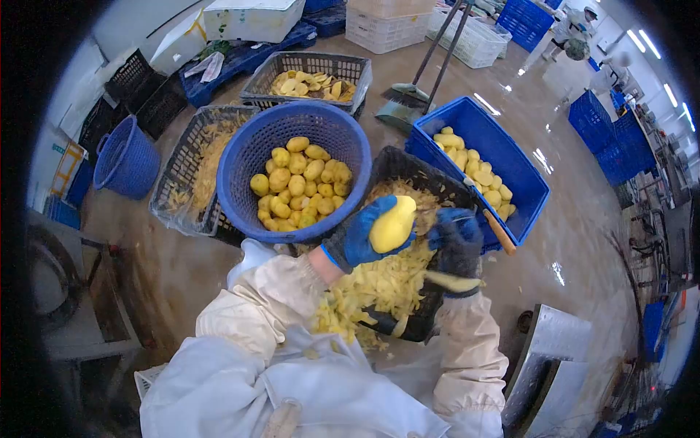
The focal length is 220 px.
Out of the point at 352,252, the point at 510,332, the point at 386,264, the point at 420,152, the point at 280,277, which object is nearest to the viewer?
the point at 280,277

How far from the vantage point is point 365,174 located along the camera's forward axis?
585 mm

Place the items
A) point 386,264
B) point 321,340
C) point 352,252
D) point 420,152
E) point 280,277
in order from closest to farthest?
point 280,277 → point 352,252 → point 321,340 → point 386,264 → point 420,152

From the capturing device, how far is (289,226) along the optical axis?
72.3 centimetres

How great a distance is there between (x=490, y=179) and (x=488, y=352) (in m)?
0.899

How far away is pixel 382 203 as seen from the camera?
0.356 metres

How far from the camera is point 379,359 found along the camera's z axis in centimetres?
82.1

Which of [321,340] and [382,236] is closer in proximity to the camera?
[382,236]

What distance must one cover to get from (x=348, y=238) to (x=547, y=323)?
1.002 m

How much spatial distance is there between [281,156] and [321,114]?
0.201 metres

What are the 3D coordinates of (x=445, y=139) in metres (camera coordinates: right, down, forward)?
(0.387, -0.464, 0.994)

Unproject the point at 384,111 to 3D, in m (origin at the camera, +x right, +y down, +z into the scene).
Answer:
(0.089, -0.641, 1.053)

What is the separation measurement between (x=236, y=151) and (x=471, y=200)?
77.1cm

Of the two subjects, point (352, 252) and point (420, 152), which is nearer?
point (352, 252)

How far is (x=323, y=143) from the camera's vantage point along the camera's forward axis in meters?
0.780

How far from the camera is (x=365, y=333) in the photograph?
2.677ft

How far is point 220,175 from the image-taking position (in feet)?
1.721

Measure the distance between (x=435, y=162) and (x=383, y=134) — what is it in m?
0.388

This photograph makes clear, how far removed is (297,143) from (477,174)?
2.689 feet

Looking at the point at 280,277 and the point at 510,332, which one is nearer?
the point at 280,277

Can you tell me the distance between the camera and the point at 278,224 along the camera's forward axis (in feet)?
2.307

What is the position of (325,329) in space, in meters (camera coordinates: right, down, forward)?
(-0.103, 0.236, 0.515)

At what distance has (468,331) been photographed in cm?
31.2
